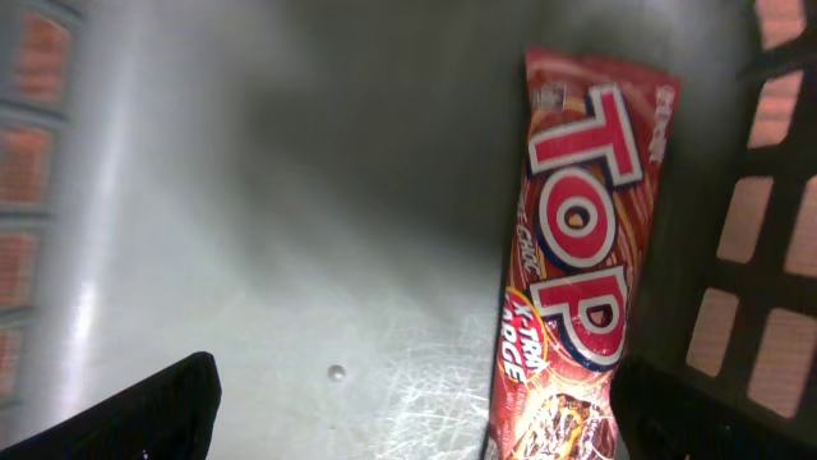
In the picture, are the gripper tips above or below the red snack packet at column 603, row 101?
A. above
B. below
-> B
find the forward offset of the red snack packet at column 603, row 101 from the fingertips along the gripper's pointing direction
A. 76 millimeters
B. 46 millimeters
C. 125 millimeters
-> A
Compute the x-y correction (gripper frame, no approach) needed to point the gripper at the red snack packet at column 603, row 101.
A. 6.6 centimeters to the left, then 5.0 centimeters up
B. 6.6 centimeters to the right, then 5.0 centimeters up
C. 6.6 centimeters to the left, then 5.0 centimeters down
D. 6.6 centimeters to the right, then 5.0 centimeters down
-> B
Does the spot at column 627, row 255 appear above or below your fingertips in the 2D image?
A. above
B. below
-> A
